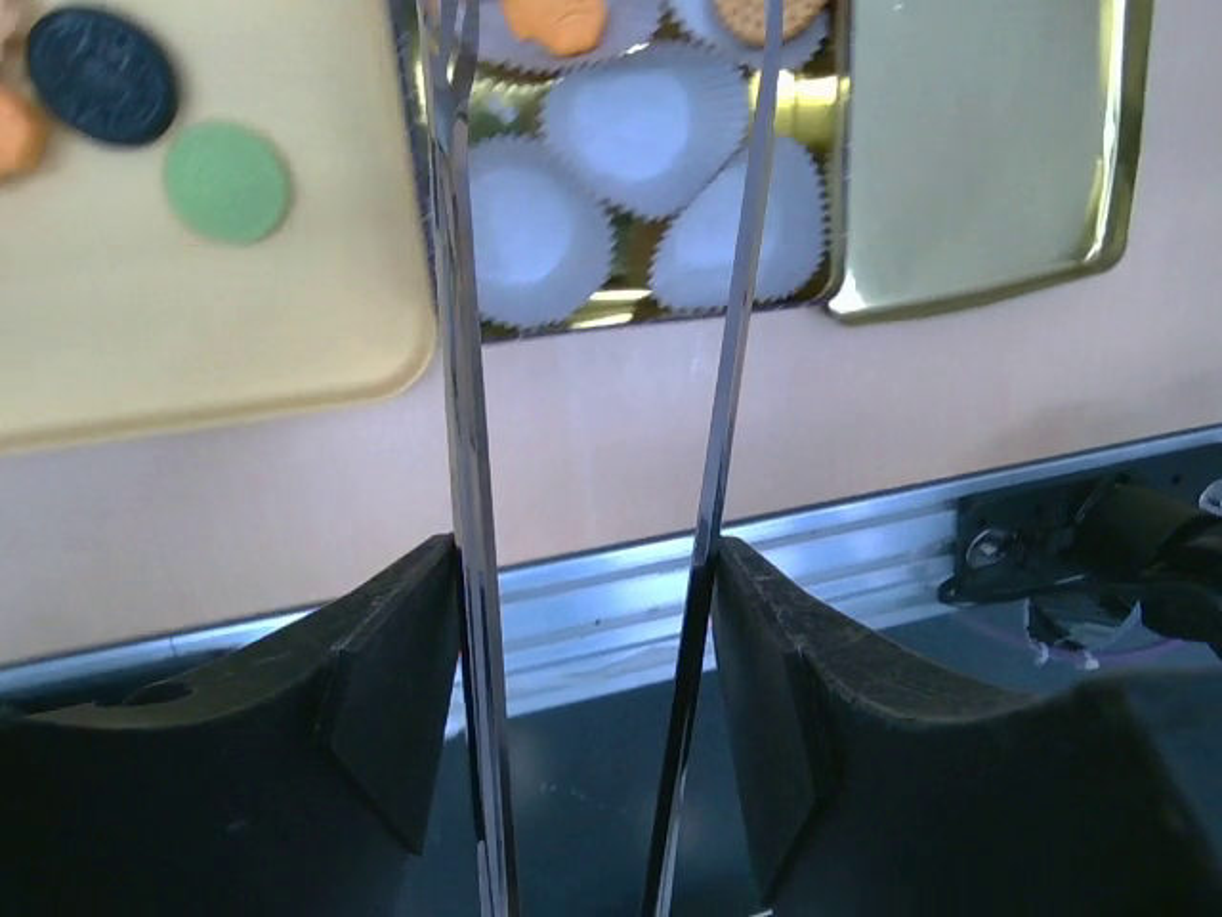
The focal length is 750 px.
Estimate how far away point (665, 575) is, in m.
0.41
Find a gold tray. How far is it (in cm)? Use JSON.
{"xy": [984, 172], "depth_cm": 36.8}
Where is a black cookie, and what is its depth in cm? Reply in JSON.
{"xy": [102, 73], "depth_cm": 26.1}
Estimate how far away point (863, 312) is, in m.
0.38
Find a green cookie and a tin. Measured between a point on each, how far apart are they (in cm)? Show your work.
Green cookie: pixel (226, 182), depth: about 28.6 cm
Tin: pixel (812, 115), depth: about 30.3 cm
Gap across the image: about 23.3 cm
Depth gap = 30.3 - 28.6 = 1.7 cm
Distance = sqrt(gap across the image^2 + depth gap^2) = sqrt(23.3^2 + 1.7^2) = 23.4 cm
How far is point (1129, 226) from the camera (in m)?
0.40
